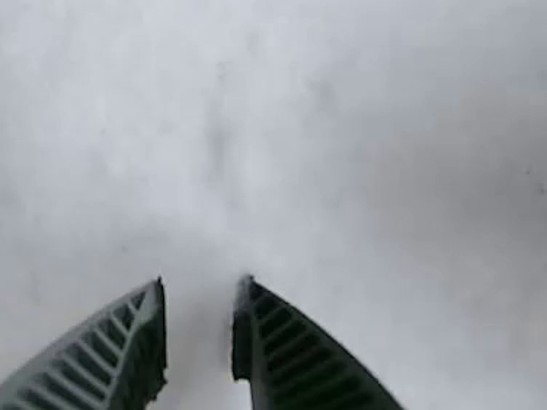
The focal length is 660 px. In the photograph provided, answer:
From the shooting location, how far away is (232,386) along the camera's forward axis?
0.133 meters

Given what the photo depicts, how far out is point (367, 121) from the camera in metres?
0.129

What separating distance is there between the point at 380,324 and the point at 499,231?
0.028 meters

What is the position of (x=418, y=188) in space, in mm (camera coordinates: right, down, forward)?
(27, -3, 129)

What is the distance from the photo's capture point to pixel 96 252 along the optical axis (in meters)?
0.134

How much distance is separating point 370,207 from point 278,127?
0.024 metres

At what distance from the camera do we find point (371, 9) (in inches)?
5.07

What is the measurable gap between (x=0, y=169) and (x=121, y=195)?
28 mm

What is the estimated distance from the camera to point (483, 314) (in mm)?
129

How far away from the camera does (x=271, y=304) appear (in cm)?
12.0

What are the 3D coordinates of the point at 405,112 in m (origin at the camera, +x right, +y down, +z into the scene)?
(0.025, -0.018, 0.129)

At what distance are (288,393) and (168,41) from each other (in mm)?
73

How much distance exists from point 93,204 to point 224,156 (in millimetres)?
29

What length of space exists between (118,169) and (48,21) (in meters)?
0.035

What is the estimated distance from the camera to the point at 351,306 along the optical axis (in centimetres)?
13.0

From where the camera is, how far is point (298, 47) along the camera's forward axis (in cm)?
13.0

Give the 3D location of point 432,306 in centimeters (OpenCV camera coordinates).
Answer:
(3.0, 1.9, 12.9)

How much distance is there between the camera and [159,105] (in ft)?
0.434
